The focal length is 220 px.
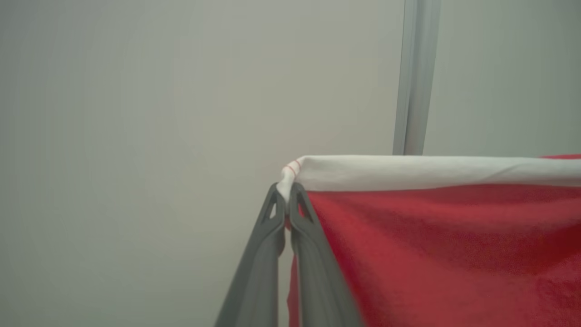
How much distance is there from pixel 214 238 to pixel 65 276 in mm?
250

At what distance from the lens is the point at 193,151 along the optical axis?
1.202ft

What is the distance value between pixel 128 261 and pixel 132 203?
4.30 inches

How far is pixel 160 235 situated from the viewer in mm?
384

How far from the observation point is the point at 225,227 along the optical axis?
16.33 inches

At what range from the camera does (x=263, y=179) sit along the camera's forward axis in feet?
1.356

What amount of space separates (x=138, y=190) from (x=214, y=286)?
234mm

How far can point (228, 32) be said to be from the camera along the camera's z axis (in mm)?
331

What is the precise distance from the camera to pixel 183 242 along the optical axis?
399 millimetres

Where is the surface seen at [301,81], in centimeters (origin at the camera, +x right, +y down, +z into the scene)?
(1.7, -15.3, 36.9)

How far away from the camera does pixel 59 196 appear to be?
323mm

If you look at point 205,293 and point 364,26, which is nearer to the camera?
point 364,26

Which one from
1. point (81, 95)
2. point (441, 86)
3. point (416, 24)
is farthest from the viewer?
point (441, 86)

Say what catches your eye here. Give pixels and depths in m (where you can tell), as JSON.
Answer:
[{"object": "white hem band", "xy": [408, 172]}, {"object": "pale wall", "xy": [181, 91], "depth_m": 0.338}, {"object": "garment", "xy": [431, 245]}]

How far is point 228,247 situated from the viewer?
0.425m

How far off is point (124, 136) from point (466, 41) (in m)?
0.600

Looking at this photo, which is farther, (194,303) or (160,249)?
(194,303)

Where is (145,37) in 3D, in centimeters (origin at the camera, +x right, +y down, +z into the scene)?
(-20.6, -19.1, 30.3)
